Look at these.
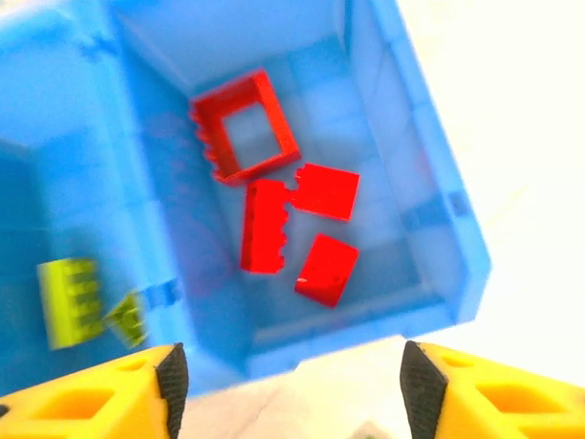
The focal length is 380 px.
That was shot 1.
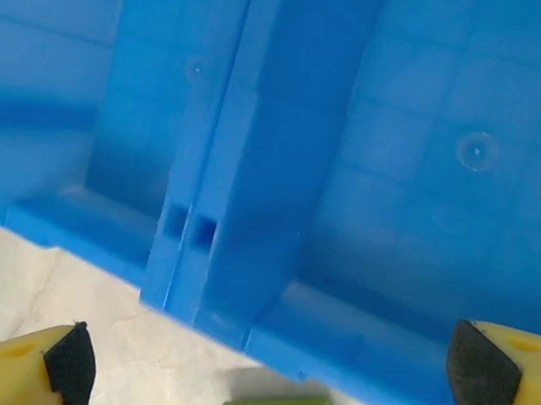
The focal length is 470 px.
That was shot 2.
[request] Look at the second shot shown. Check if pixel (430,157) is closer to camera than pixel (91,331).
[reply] Yes
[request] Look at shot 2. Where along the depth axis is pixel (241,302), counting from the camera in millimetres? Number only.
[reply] 195
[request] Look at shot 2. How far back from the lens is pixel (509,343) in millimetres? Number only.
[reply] 80
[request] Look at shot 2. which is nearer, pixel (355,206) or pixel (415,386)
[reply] pixel (415,386)
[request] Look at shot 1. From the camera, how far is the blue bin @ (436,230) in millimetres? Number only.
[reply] 199
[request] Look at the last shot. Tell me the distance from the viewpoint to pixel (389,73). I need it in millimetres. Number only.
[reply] 224
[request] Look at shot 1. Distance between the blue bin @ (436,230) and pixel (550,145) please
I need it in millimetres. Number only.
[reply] 144
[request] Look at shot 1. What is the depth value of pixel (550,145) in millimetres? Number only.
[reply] 271
